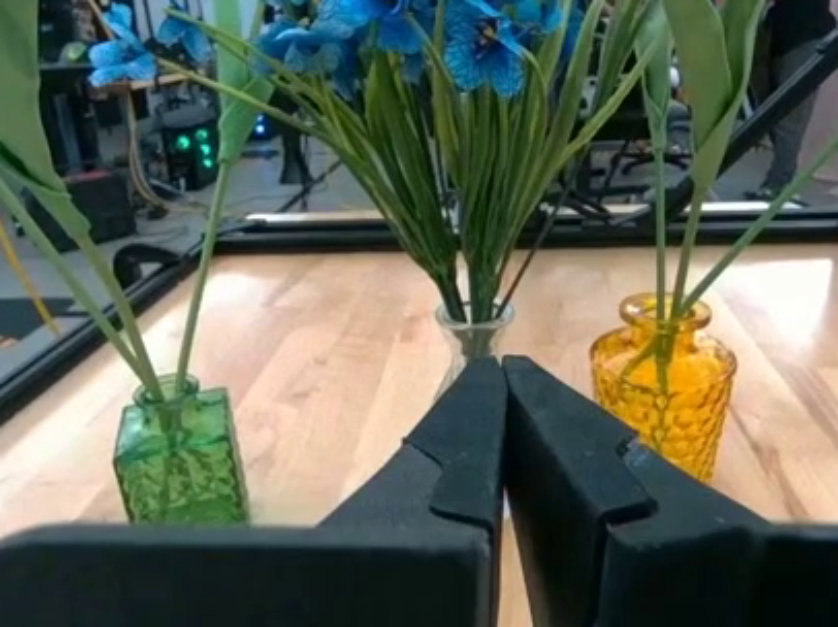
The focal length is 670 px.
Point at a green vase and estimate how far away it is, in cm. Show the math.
Pixel: (178, 454)
Endpoints: (116, 449), (238, 449)
Span in pixels = 238 − 116 = 122 px
Physical span ≈ 5.2 cm
Depth = focal length × physical span / span in pixels = 670 × 5.2 / 122 = 28.6 cm
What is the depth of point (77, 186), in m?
3.654
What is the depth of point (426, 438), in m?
0.076
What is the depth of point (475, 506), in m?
0.062
